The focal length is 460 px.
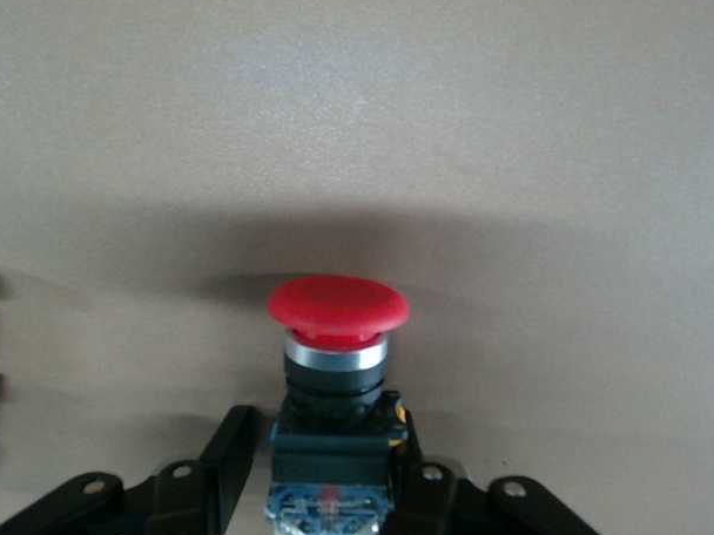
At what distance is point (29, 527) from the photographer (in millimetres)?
94

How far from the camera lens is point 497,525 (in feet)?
0.335

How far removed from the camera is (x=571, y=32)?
5.09 inches

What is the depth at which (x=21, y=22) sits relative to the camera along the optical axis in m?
0.128

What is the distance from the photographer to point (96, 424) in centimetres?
15.2

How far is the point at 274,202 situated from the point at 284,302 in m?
0.033

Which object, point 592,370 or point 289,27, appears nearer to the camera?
point 289,27

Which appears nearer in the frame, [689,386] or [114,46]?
[114,46]

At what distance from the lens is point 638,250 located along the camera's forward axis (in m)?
0.142

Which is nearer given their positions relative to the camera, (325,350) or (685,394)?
(325,350)

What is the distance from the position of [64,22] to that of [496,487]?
170 millimetres

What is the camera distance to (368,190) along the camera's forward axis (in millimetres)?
138

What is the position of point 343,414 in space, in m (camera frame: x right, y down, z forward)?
(-0.004, 0.040, 0.124)

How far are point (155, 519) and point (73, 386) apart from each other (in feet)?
0.258

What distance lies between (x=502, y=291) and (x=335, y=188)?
0.062 meters

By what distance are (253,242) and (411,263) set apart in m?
0.050

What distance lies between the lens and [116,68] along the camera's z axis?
0.427 feet

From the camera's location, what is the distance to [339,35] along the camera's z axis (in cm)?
12.9

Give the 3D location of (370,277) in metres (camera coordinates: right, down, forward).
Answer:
(0.004, 0.003, 0.143)

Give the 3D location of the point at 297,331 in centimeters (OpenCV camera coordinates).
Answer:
(-1.6, 1.8, 12.5)

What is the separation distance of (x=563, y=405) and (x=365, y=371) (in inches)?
2.96
